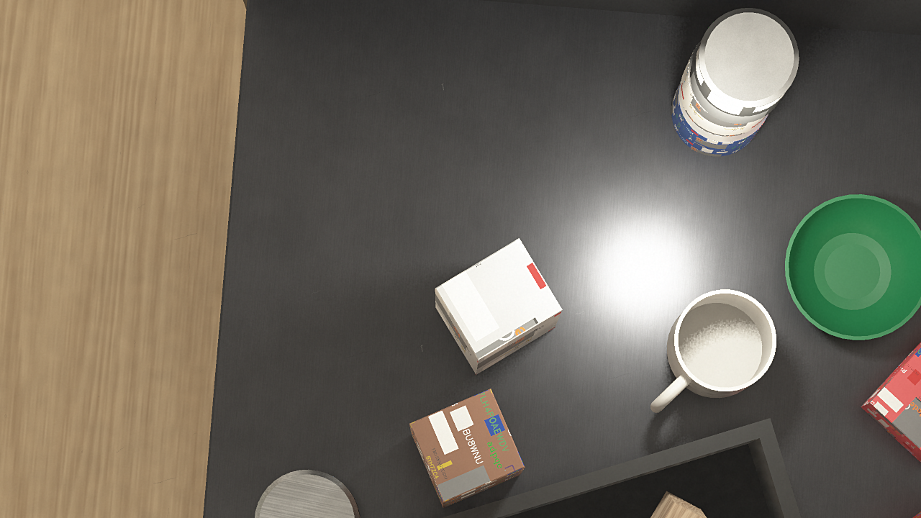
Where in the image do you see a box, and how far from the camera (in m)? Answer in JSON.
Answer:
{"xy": [467, 448], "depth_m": 2.978}

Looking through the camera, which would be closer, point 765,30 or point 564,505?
point 765,30

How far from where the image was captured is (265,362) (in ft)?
10.434

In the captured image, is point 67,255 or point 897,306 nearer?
point 897,306

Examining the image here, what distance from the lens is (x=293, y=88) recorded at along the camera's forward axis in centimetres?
320.0

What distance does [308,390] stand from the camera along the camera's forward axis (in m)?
3.179

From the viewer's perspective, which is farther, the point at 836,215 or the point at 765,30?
the point at 836,215

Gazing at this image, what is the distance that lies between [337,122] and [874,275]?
0.456 metres

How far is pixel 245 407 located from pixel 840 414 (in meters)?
0.485

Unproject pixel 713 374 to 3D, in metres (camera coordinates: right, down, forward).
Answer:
(0.206, 0.094, 3.177)

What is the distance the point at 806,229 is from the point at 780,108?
0.108 meters

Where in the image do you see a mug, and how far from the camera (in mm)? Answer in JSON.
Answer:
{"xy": [718, 346], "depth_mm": 3179}

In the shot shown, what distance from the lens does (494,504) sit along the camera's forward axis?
3.051 m

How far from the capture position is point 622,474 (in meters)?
3.054

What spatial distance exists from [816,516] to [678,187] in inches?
11.44

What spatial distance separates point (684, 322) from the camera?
3180 mm

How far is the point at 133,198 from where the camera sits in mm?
4099

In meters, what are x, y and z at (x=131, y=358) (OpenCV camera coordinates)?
(-0.345, 0.104, 4.085)

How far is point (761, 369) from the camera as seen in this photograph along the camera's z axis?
3.101 meters
